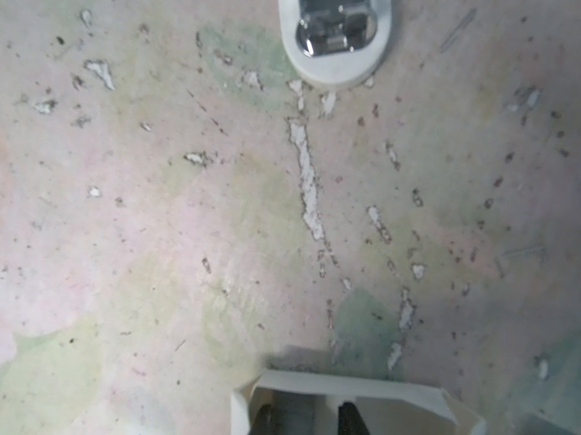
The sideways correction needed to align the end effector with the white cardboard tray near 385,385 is 25 millimeters right.
